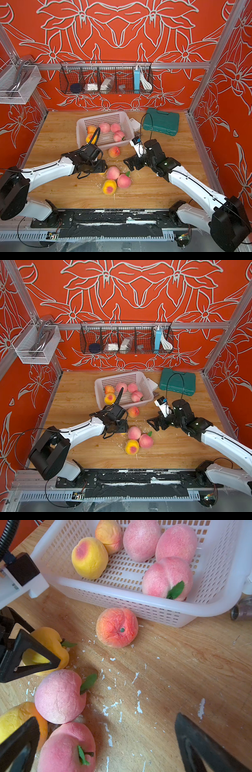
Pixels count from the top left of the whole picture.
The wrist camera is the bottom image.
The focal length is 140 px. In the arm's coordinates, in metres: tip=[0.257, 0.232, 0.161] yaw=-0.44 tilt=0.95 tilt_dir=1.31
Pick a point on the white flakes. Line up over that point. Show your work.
White flakes: at (138, 707)
Spot straight below the gripper: (130, 721)
Error right in the picture ≈ 0.013 m
Error up in the picture ≈ 0.018 m
Picture right, in the arm's axes = (cos(yaw), sin(yaw)) = (cos(-0.44), sin(-0.44)) = (0.905, -0.426)
Picture up, in the arm's axes = (-sin(yaw), cos(yaw)) = (0.426, 0.905)
Move = error right × picture right + error up × picture up = 0.013 × (0.905, -0.426) + 0.018 × (0.426, 0.905) = (0.019, 0.011) m
Target = tip + move = (0.257, 0.232) + (0.019, 0.011) = (0.276, 0.243) m
Distance to move = √(0.019² + 0.011²) = 0.022 m
Lined up to begin with (within 0.02 m)? 0.022 ≥ 0.02, so no
